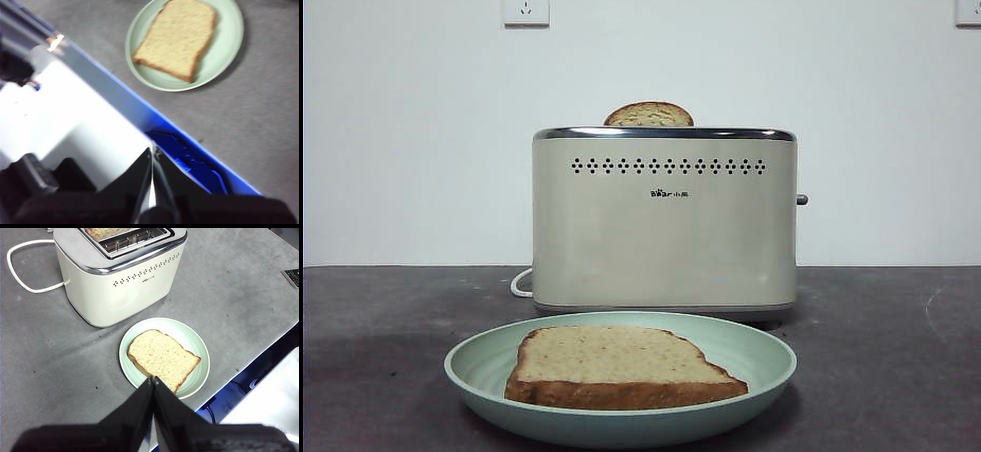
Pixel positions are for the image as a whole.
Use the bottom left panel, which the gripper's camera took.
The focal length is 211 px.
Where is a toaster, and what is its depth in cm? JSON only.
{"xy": [121, 289], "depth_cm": 39.8}
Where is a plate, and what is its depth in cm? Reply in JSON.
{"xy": [140, 325], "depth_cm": 50.0}
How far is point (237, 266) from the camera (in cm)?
70.5
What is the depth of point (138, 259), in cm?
37.0
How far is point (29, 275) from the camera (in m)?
0.543
